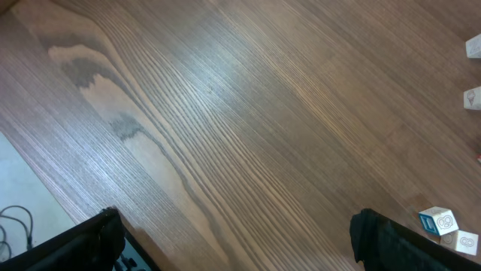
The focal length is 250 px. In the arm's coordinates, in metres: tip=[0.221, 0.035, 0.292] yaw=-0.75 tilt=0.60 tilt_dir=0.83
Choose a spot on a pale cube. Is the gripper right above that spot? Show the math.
Pale cube: pixel (460, 240)
Where the gripper would land: (241, 183)
Error right in the image ≈ 0.322 m
Error up in the image ≈ -0.079 m
Image right, in the arm's axes = (cos(yaw), sin(yaw)) = (cos(-0.75), sin(-0.75)) = (0.732, -0.682)
Image up, in the arm's axes = (-sin(yaw), cos(yaw)) = (0.682, 0.732)
Move = error right × image right + error up × image up = 0.322 × (0.732, -0.682) + (-0.079) × (0.682, 0.732) = (0.182, -0.277) m
New position = tip + move = (0.221, 0.035) + (0.182, -0.277) = (0.403, -0.242) m
Distance to move = √(0.182² + (-0.277)²) = 0.331 m
Lined up (within 0.02 m)? 0.331 ≥ 0.02, so no
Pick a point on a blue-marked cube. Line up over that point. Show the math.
Blue-marked cube: pixel (437, 217)
Where the gripper would land: (241, 183)
Error right in the image ≈ 0.291 m
Error up in the image ≈ -0.047 m
Image right, in the arm's axes = (cos(yaw), sin(yaw)) = (cos(-0.75), sin(-0.75)) = (0.732, -0.682)
Image up, in the arm's axes = (-sin(yaw), cos(yaw)) = (0.682, 0.732)
Move = error right × image right + error up × image up = 0.291 × (0.732, -0.682) + (-0.047) × (0.682, 0.732) = (0.181, -0.233) m
New position = tip + move = (0.221, 0.035) + (0.181, -0.233) = (0.402, -0.198) m
Distance to move = √(0.181² + (-0.233)²) = 0.295 m
Lined up before the move (within 0.02 m)? 0.295 ≥ 0.02, so no
